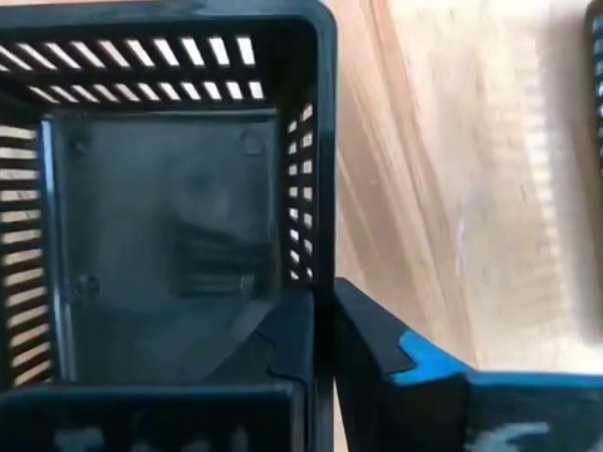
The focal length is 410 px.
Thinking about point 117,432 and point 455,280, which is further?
point 455,280

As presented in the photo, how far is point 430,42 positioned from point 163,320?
14.5cm

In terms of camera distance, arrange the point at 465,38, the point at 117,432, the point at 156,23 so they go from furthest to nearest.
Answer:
the point at 465,38, the point at 156,23, the point at 117,432

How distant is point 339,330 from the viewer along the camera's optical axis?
84mm

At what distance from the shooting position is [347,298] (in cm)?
9.2

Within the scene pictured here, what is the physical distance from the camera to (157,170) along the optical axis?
152mm

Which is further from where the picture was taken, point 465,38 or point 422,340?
point 465,38

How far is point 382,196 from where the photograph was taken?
0.510ft

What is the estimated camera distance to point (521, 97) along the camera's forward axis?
0.15m

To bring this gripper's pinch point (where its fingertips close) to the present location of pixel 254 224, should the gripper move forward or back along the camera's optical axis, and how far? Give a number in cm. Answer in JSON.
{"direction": "forward", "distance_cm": 4.6}

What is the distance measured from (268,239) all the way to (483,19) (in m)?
0.11

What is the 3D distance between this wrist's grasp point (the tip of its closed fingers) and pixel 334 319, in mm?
22

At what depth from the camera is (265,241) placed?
0.512 ft

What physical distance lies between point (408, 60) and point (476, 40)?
0.084ft

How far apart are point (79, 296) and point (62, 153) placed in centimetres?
5.6

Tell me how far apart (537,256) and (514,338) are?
0.108 feet

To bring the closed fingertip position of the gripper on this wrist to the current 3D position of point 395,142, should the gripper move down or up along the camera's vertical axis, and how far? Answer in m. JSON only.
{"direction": "up", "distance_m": 0.050}

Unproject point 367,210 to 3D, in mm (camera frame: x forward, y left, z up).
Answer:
(156, -25, 6)

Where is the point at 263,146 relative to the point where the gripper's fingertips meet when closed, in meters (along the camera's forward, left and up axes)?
(0.043, 0.019, 0.049)

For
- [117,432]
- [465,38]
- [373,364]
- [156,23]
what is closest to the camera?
[117,432]

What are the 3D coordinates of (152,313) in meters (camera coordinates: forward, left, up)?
(0.157, 0.059, -0.034)

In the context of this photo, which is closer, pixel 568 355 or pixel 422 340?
pixel 422 340

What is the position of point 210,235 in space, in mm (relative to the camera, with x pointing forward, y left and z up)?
(156, 35, -4)

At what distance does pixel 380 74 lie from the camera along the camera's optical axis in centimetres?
15.1

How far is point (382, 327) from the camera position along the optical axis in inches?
3.05

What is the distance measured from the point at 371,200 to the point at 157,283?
0.09 meters

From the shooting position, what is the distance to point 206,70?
12.1 cm
